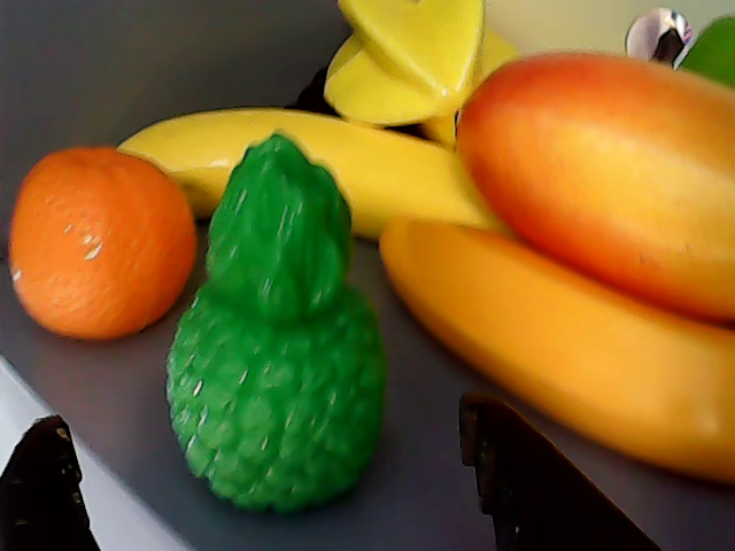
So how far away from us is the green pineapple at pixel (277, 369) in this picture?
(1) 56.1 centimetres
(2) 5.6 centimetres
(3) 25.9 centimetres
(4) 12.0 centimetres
4
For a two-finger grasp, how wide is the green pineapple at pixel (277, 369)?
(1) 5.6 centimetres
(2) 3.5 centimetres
2
